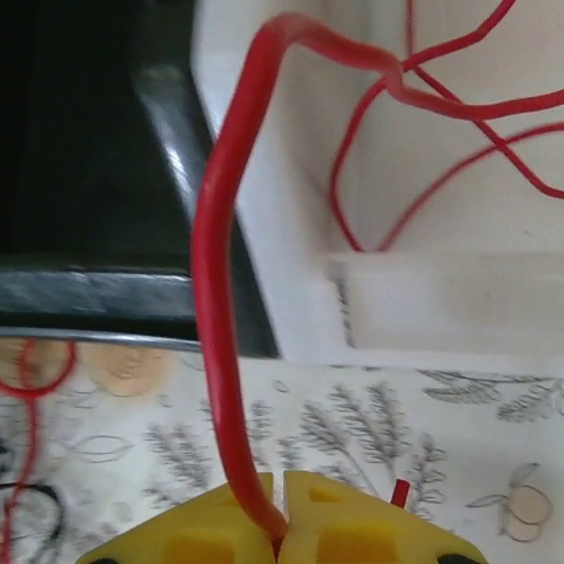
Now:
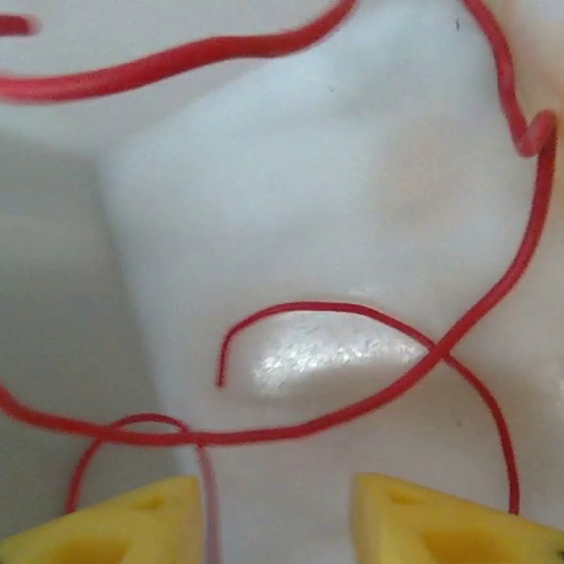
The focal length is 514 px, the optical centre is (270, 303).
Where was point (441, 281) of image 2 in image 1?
out of view
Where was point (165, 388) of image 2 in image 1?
[368, 6]
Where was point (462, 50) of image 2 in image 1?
out of view
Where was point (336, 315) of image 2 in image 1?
out of view
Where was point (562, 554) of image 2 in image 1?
on the gripper
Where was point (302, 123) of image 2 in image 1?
out of view
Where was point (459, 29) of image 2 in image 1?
out of view
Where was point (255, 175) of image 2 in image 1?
out of view
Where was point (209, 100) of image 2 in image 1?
out of view
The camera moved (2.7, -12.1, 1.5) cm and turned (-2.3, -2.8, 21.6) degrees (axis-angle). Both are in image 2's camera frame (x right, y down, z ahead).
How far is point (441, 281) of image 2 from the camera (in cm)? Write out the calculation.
Same point in image 1: out of view, so can't triangulate
Estimated depth ~ 10.4 cm
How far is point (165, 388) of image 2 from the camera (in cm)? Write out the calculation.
Same point in image 1: (368, 6)
Lens distortion: small
With the camera's turn undone = (368, 6) rotated by (2.3, 2.8, -21.6) degrees = (272, -44)
Shift in y = -44 - 388 = -432 px
Pixels from centre = -44 - 303 = -347 px
Depth = (focal length * move down - pixels from centre * move ahead) / shift = (514 * (-12.1) - (-347) * 1.5) / (-432) = (-6219.4 - (-520.5)) / (-432) = -5698.9 / (-432) = 13.2 cm
